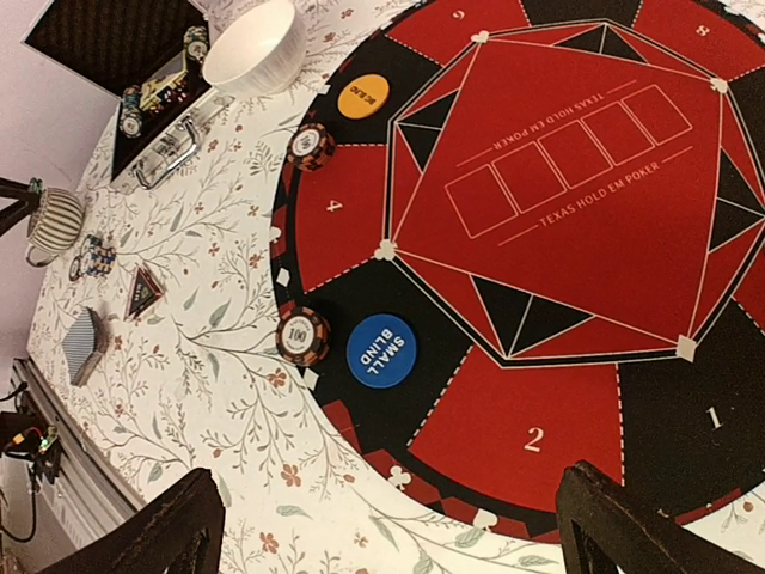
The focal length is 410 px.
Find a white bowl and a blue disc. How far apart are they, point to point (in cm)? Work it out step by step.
White bowl: pixel (275, 53), depth ≈ 31.6 cm
Blue disc: pixel (380, 353), depth ≈ 26.1 cm
Gap across the image ≈ 26.9 cm
Depth gap = 31.6 - 26.1 = 5.5 cm
Distance = sqrt(gap across the image^2 + depth gap^2) = sqrt(26.9^2 + 5.5^2) = 27.5 cm
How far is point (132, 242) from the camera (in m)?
0.432
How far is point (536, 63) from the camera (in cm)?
27.4
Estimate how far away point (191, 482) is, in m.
0.083
